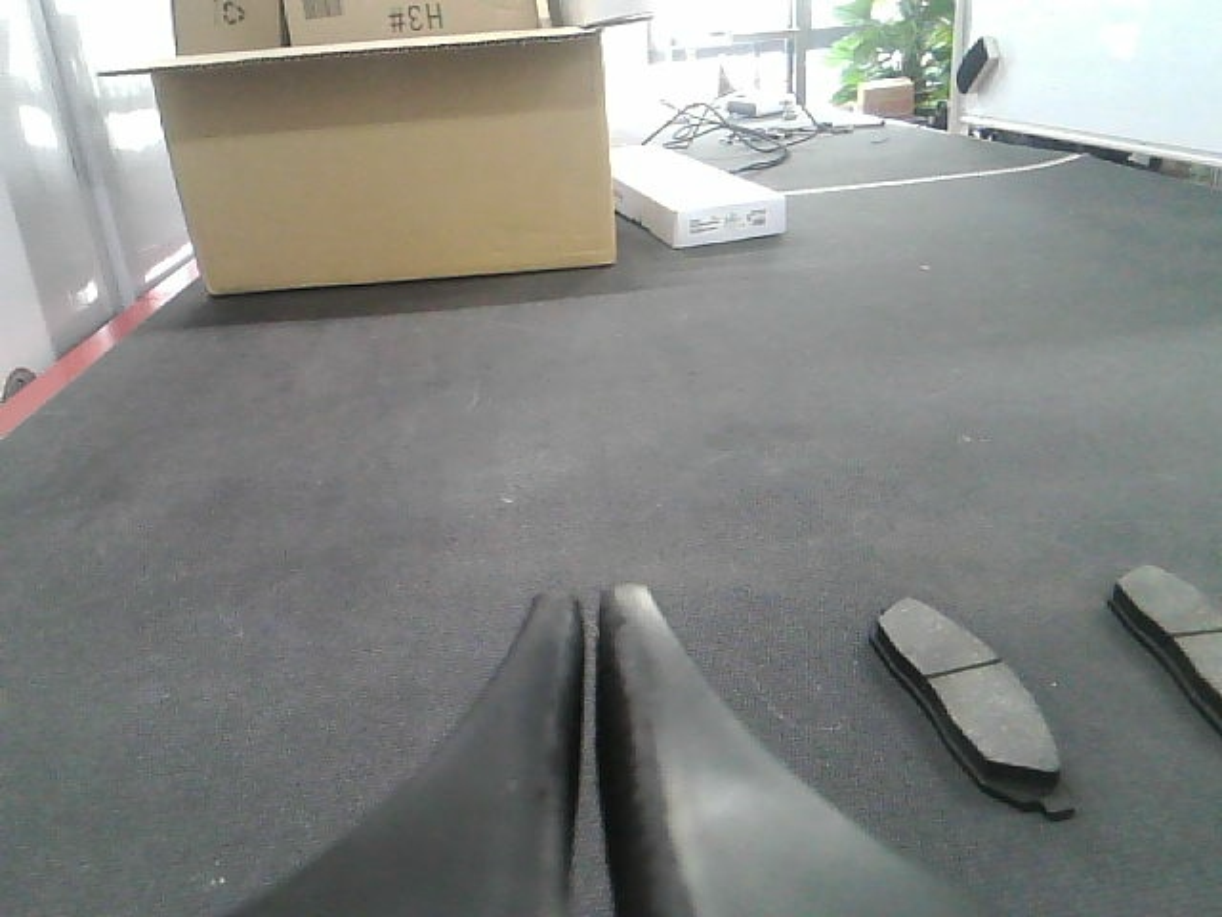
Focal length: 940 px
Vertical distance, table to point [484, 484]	0.0 inches.
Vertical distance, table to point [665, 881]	7.8 inches.
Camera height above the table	10.1 inches.
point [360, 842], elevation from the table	7.9 inches.
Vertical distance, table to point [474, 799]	7.8 inches.
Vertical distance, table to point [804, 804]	7.7 inches.
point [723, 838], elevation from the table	7.8 inches.
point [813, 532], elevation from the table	0.0 inches.
